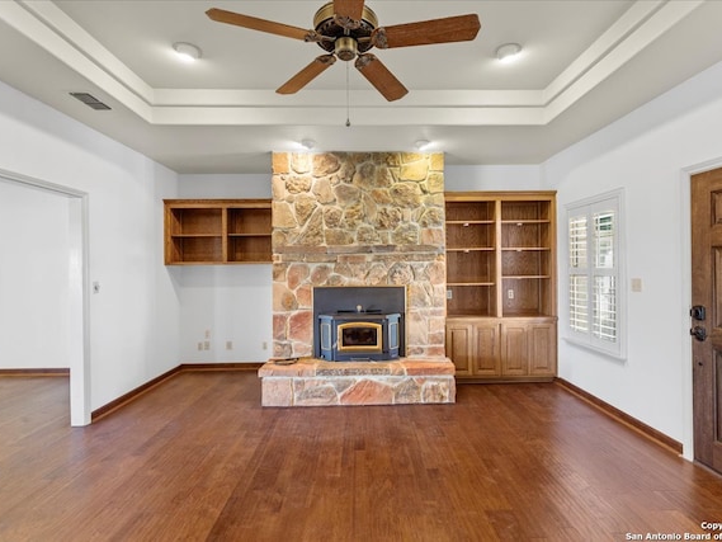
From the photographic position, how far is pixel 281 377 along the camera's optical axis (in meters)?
4.01

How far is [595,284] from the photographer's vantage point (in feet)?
13.0

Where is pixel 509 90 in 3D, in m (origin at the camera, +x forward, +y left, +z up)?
(3.54, -1.38, 1.68)

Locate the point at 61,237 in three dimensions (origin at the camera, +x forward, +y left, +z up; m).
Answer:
(5.28, 4.08, 0.45)

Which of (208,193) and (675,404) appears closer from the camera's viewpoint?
(675,404)

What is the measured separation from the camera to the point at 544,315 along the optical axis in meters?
4.84

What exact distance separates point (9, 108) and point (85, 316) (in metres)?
1.81

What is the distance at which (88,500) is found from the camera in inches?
96.8

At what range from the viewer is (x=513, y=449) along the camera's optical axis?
302 centimetres

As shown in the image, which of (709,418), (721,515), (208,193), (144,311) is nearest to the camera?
(721,515)

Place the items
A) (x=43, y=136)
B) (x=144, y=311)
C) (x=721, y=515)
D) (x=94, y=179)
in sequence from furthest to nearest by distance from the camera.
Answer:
(x=144, y=311), (x=94, y=179), (x=43, y=136), (x=721, y=515)

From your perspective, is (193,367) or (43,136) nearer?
(43,136)

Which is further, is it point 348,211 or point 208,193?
point 208,193

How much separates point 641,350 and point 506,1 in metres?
2.97

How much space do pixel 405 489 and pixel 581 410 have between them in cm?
233

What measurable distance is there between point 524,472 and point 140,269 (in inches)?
175

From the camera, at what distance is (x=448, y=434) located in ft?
10.9

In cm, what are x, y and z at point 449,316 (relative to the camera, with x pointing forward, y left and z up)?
(483, -113, -58)

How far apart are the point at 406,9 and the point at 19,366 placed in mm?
6351

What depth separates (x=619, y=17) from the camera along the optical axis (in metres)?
2.49

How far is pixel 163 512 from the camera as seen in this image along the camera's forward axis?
2.32 meters

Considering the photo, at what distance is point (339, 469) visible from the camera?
9.12 ft

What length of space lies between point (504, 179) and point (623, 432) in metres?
3.25
